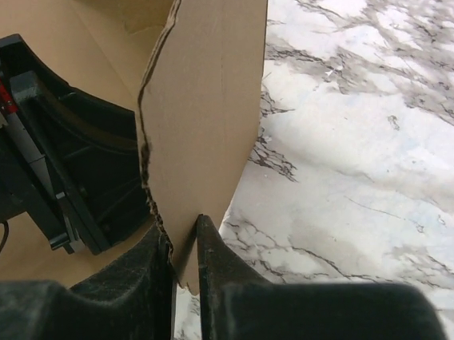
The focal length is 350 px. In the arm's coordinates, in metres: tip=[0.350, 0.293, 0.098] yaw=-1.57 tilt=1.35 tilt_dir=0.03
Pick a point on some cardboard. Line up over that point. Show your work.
Cardboard: at (113, 25)
Going straight down, the gripper lands at: (187, 222)
Offset right in the image ≈ -0.090 m
Offset up in the image ≈ 0.234 m
Image right, in the arm's axes = (cos(yaw), sin(yaw)) = (cos(-1.57), sin(-1.57)) = (0.001, -1.000)
Image up, in the arm's axes = (-sin(yaw), cos(yaw)) = (1.000, 0.001)
Move = offset right × image right + offset up × image up = -0.090 × (0.001, -1.000) + 0.234 × (1.000, 0.001) = (0.234, 0.090) m
New position = tip + move = (0.350, 0.293) + (0.234, 0.090) = (0.584, 0.383) m
Distance to move = √(0.234² + 0.090²) = 0.251 m
Lined up to begin with (within 0.02 m)? 0.251 ≥ 0.02, so no
